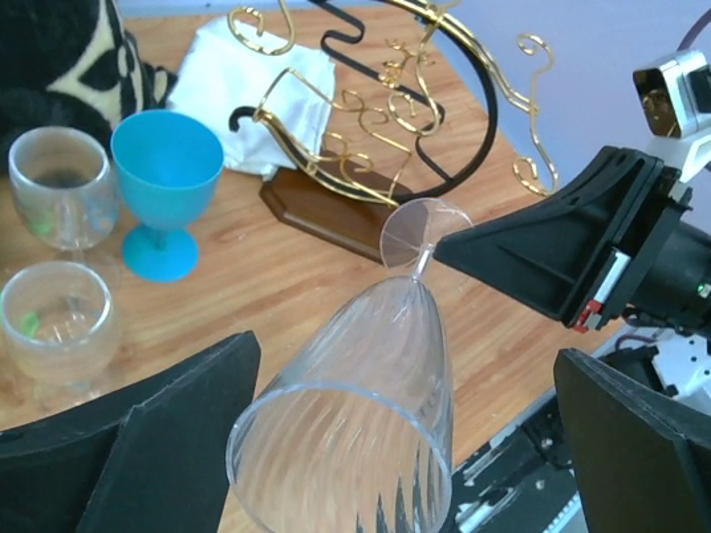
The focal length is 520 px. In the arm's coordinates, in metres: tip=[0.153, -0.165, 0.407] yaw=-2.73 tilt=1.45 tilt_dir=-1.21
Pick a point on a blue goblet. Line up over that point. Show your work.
Blue goblet: pixel (167, 157)
Spot straight below the gripper: (225, 525)
Gap right in the image: about -0.125 m
Gap up in the image: about 0.281 m
Image right, in the arm's axes = (cos(yaw), sin(yaw)) = (cos(-2.73), sin(-2.73)) = (-0.916, -0.400)
Image up, in the arm's axes = (-sin(yaw), cos(yaw)) = (0.400, -0.916)
Move = gap right * image right + gap up * image up = -0.125 * (-0.916, -0.400) + 0.281 * (0.400, -0.916) = (0.227, -0.207) m
New position = tip + move = (0.153, -0.165) + (0.227, -0.207) = (0.380, -0.372) m
Length of the move = sqrt(0.227^2 + (-0.207)^2) = 0.307 m
Lined up before the move (within 0.02 m)? 0.307 >= 0.02, so no
